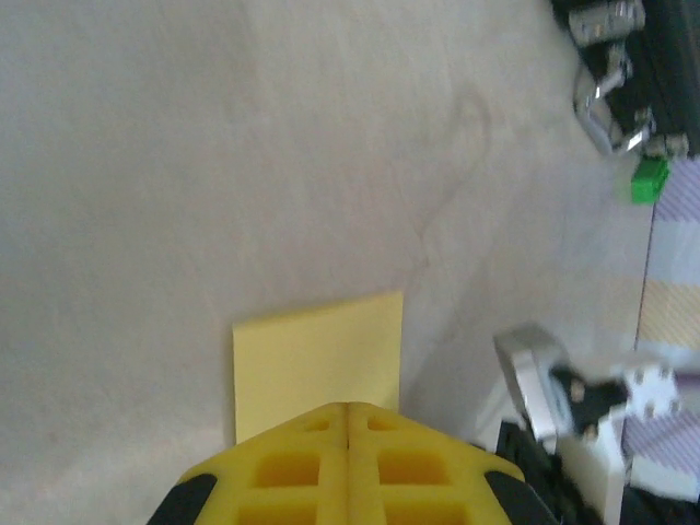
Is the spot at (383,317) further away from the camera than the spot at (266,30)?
Yep.

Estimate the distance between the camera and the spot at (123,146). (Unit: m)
About 0.122 m.

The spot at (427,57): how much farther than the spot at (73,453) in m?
About 0.085 m.

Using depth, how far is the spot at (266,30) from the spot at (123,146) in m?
About 0.066 m.

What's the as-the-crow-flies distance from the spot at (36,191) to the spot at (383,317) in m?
About 0.147 m.

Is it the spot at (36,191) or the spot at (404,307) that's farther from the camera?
The spot at (404,307).

